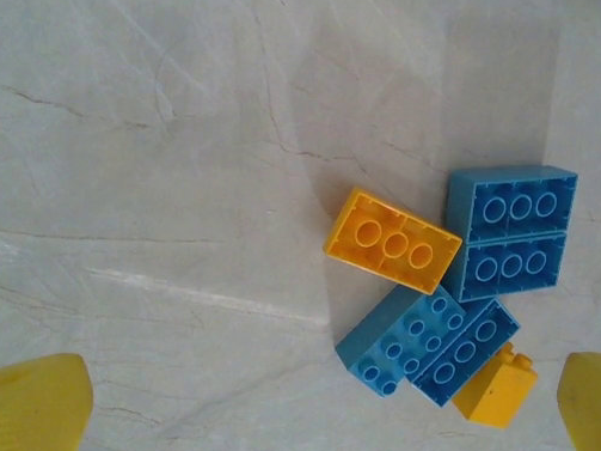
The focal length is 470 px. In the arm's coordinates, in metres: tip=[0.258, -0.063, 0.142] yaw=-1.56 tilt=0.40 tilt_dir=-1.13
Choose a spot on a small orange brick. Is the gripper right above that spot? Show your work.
Small orange brick: at (496, 386)
Spot straight below the gripper: (219, 204)
Offset right in the picture ≈ 0.137 m
Offset up in the picture ≈ -0.112 m
Picture right, in the arm's axes = (cos(yaw), sin(yaw)) = (cos(-1.56), sin(-1.56)) = (0.011, -1.000)
Picture up, in the arm's axes = (-sin(yaw), cos(yaw)) = (1.000, 0.011)
Move = offset right × picture right + offset up × picture up = 0.137 × (0.011, -1.000) + (-0.112) × (1.000, 0.011) = (-0.110, -0.138) m
Target = tip + move = (0.258, -0.063) + (-0.110, -0.138) = (0.148, -0.201) m
Length of the move = √((-0.110)² + (-0.138)²) = 0.176 m
Lined up (within 0.02 m)? 0.176 ≥ 0.02, so no
